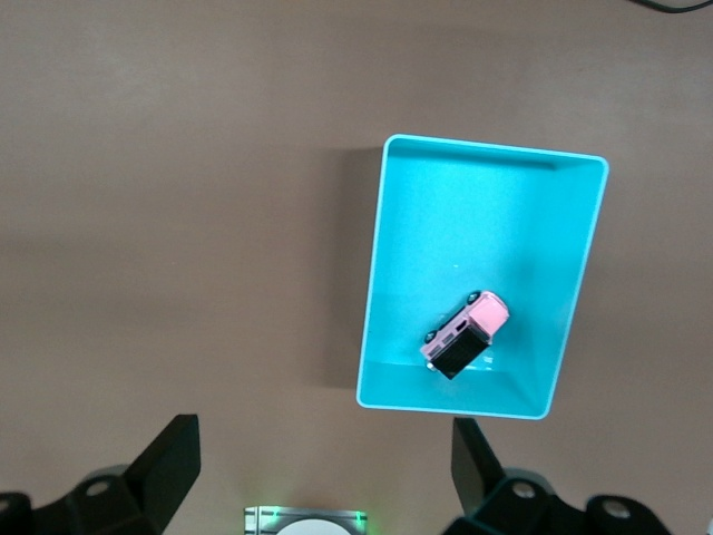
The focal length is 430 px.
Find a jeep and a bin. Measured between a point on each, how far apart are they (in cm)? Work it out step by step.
Jeep: pixel (467, 332), depth: about 54.3 cm
Bin: pixel (478, 211), depth: about 55.6 cm
Difference in the image plane: about 15.6 cm
Depth difference = 55.6 - 54.3 = 1.3 cm
Distance = sqrt(difference in the image plane^2 + depth difference^2) = sqrt(15.6^2 + 1.3^2) = 15.7 cm
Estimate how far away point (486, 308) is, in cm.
56.0
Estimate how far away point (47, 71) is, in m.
0.51
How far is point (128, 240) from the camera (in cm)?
56.1
